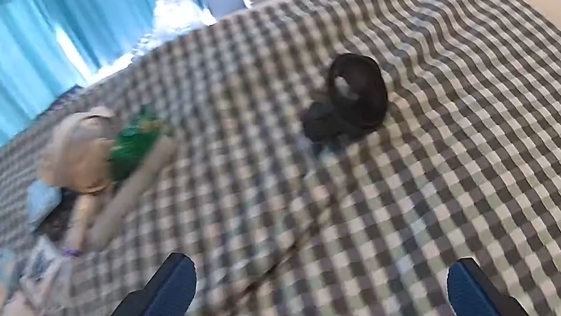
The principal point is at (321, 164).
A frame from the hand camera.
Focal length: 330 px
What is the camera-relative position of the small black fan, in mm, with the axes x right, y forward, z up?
(20, 237, 46)

